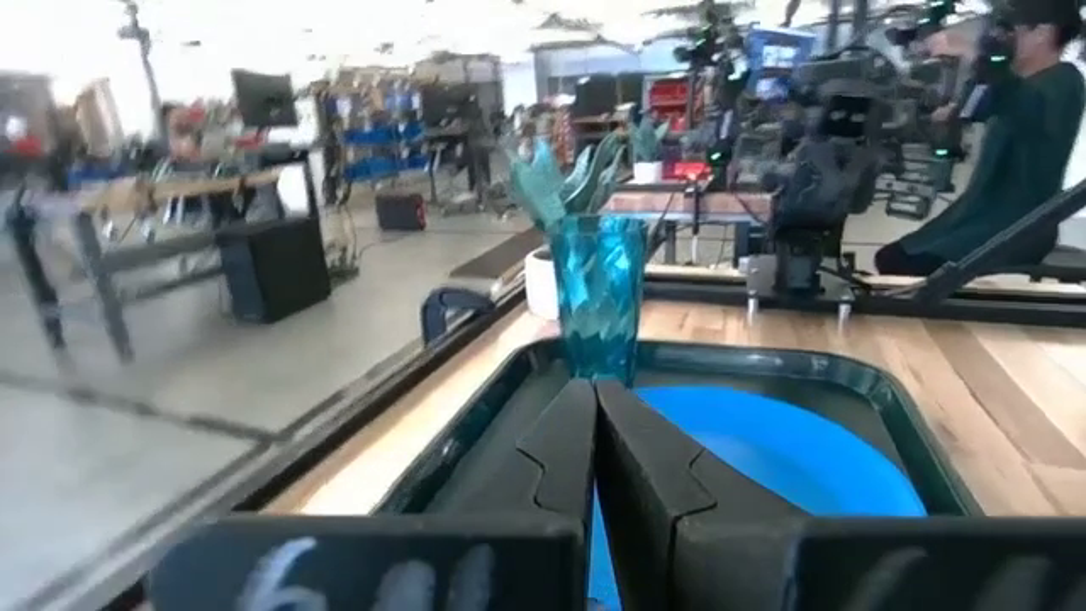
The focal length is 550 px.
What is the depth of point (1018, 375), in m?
0.512
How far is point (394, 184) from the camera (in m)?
5.413
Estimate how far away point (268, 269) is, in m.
3.479
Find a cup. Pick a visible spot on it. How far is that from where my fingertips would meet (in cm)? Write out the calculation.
Where the fingertips would meet: pixel (598, 407), depth ≈ 11.0 cm
Cup: pixel (598, 243), depth ≈ 46.8 cm
Ahead = object depth − fingertip depth = 46.8 − 11.0 = 35.8 cm
Right of the fingertips ≈ 3.3 cm
Down from the fingertips ≈ -7.6 cm
Distance = √(ahead² + right² + down²) = √(35.8² + 3.3² + (-7.6)²) = 36.7 cm
